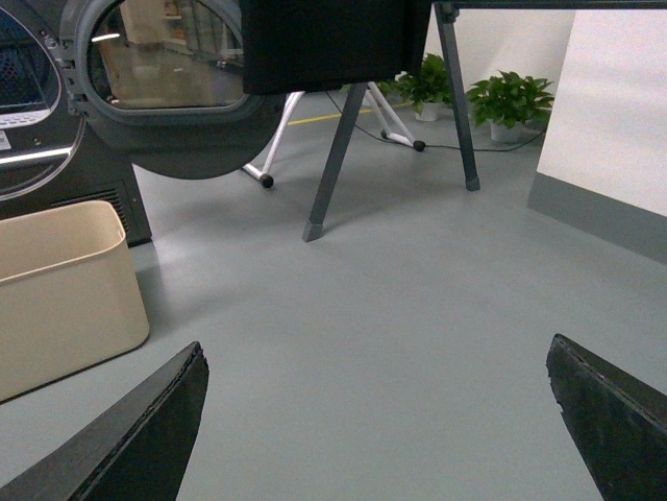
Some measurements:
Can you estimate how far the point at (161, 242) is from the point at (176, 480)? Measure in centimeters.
That's roughly 120.8 centimetres.
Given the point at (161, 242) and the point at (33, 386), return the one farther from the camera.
My answer is the point at (161, 242).
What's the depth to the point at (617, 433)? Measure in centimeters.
Somewhere near 7.8 centimetres.
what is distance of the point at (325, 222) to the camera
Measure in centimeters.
Close to 131.9 centimetres.
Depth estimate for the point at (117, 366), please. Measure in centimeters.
Estimated at 80.1 centimetres.
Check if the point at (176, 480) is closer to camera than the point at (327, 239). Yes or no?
Yes
